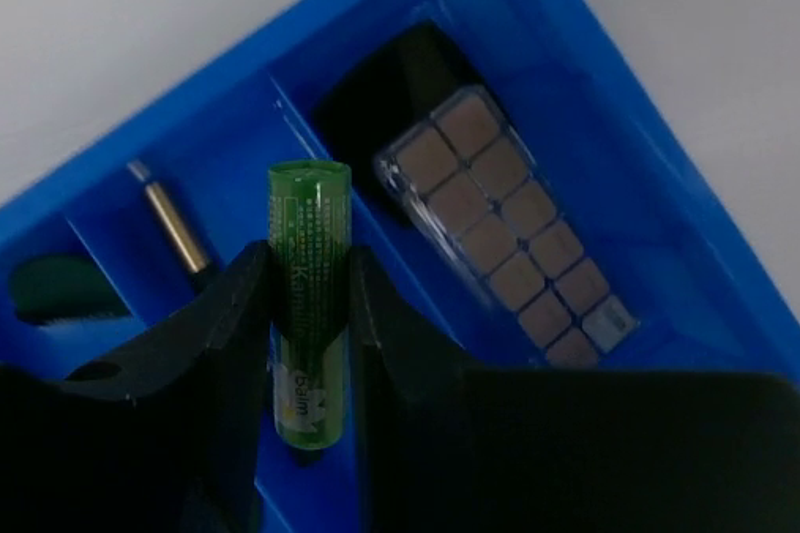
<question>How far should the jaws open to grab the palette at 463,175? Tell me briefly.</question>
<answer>Around 5cm, I'd say.</answer>
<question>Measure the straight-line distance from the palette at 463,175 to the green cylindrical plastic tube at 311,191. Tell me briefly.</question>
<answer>Close to 12cm.</answer>
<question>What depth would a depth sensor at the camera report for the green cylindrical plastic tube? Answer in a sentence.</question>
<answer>That's 13cm.</answer>
